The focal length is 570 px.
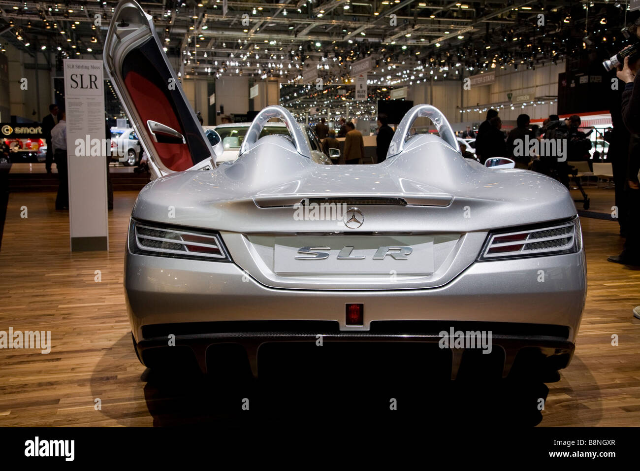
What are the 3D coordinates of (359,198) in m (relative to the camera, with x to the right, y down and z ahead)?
(0.12, -0.11, 1.69)

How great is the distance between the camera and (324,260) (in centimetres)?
167

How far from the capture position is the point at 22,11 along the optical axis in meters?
20.3

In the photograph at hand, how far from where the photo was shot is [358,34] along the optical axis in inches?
983

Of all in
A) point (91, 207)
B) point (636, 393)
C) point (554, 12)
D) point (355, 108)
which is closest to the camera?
point (636, 393)

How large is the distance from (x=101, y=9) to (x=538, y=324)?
70.3 feet

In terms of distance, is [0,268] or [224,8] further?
[224,8]

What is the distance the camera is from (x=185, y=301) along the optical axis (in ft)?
5.43

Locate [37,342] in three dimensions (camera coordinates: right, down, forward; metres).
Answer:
(-1.57, 0.59, 3.13)

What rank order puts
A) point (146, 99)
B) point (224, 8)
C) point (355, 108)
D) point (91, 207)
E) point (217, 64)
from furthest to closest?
point (355, 108) → point (217, 64) → point (224, 8) → point (91, 207) → point (146, 99)

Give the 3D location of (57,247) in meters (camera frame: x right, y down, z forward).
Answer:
(-3.00, 0.14, 6.46)

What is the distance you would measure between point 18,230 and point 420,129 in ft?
104

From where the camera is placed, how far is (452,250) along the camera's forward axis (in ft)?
5.44

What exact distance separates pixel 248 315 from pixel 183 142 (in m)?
2.81

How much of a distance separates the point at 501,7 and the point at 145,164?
1348 cm

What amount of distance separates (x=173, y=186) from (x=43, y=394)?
1.20m

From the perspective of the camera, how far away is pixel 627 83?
347cm

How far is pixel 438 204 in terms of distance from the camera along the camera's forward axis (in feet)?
5.52

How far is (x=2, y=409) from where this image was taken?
7.41 ft

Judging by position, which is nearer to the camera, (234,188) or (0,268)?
(234,188)

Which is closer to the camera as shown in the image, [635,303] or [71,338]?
[71,338]

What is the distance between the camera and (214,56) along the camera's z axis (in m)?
29.6

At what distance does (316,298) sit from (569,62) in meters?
21.6
